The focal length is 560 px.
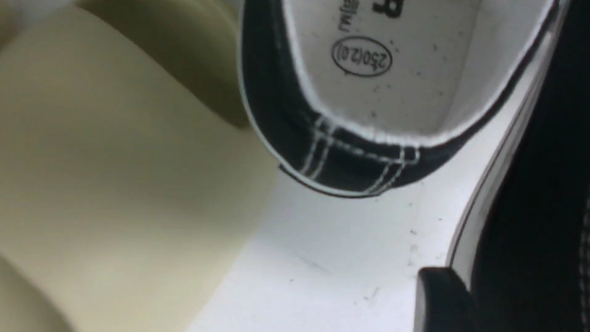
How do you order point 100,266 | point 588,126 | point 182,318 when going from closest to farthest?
point 588,126
point 100,266
point 182,318

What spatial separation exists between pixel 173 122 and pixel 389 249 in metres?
0.113

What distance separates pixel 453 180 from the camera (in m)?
0.251

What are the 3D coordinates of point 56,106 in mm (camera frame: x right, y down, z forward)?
(-75, -19, 177)

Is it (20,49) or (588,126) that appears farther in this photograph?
(20,49)

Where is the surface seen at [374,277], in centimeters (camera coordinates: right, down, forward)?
(3.5, 5.0, 25.0)

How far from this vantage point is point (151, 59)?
198mm

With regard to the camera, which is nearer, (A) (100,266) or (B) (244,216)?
(A) (100,266)

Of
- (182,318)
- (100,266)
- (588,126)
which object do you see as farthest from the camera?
(182,318)

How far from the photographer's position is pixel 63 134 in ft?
0.578

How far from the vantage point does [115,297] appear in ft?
0.603

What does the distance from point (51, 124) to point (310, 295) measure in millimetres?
131

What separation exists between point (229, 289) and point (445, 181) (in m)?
0.108

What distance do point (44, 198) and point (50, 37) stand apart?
54mm

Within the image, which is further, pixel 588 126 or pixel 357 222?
pixel 357 222

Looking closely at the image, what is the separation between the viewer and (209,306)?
0.248m

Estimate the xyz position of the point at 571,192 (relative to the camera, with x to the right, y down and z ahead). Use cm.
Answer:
(6.0, 0.6, 12.3)

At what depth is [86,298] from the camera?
176 millimetres

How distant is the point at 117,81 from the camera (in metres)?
0.189

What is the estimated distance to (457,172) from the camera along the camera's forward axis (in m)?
0.251

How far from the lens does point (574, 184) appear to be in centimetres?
12.2

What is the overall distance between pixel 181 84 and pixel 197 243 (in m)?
0.058
